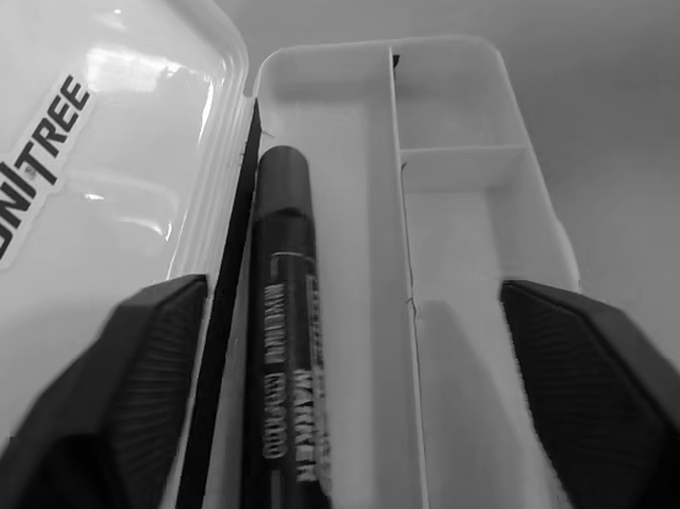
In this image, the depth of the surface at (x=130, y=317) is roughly 0.078 m.
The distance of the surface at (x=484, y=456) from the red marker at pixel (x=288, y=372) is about 0.045 m.
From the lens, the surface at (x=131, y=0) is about 0.130 m away.
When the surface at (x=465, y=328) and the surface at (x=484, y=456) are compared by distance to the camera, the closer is the surface at (x=484, y=456).
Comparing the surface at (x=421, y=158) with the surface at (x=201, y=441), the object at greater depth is the surface at (x=421, y=158).
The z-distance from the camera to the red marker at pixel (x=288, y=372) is 0.102 m.
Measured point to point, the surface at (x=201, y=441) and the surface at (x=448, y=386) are 0.056 m apart.
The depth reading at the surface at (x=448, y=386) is 0.112 m.
